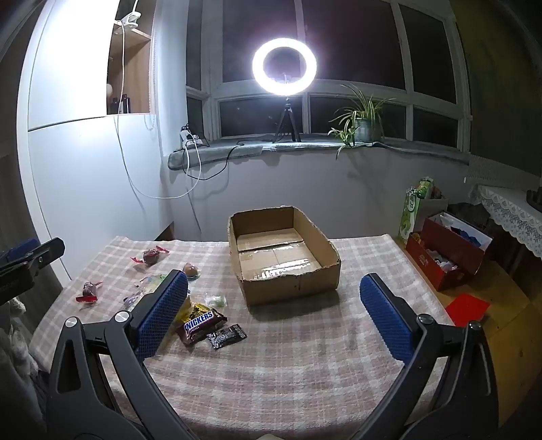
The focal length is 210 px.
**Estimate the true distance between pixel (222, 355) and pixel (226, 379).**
~4cm

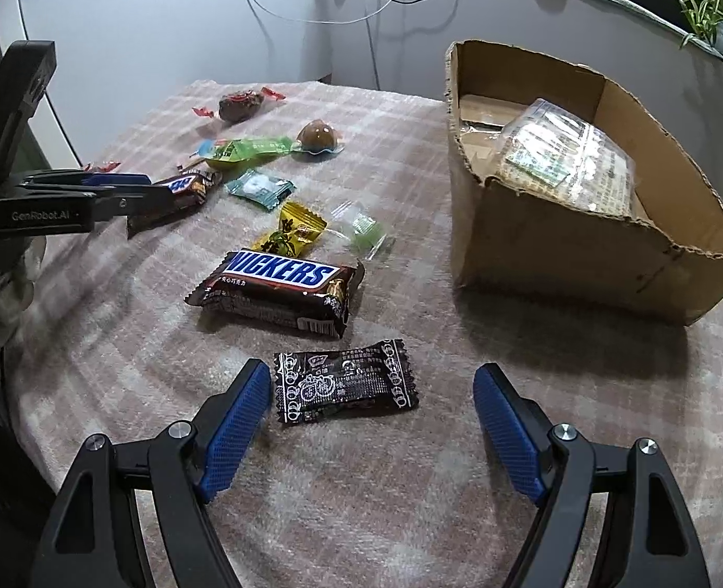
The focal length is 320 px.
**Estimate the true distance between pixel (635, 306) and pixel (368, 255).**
~14cm

